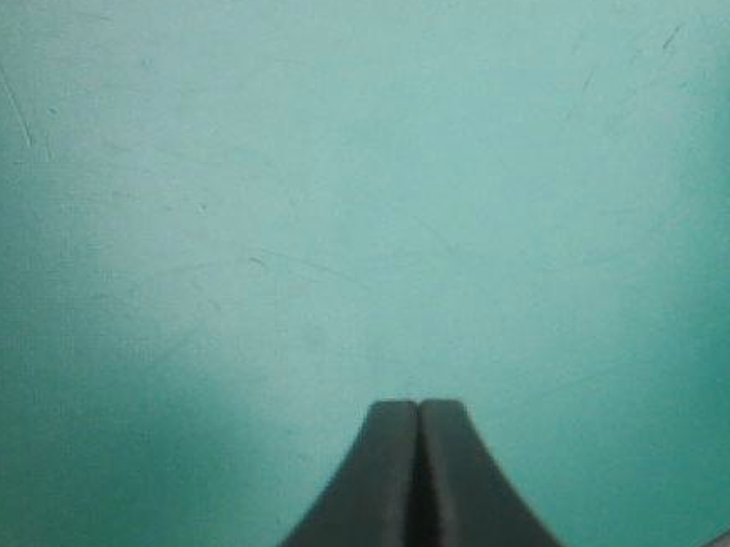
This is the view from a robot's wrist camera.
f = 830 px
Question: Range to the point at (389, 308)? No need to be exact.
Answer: In camera coordinates, the point at (389, 308) has a depth of 368 millimeters.

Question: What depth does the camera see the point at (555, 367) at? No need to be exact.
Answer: The camera sees the point at (555, 367) at a depth of 381 millimeters.

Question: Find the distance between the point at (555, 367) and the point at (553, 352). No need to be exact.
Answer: The straight-line distance between the point at (555, 367) and the point at (553, 352) is 7 millimeters.

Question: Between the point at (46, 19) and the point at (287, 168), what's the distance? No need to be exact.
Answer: A straight line from the point at (46, 19) to the point at (287, 168) would be 116 millimeters long.

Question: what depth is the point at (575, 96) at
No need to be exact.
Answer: Looking through the camera, the point at (575, 96) is about 403 millimeters away.

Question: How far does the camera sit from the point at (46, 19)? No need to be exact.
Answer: The point at (46, 19) is at a depth of 353 millimeters.

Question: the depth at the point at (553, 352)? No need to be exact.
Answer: The camera sees the point at (553, 352) at a depth of 382 millimeters.

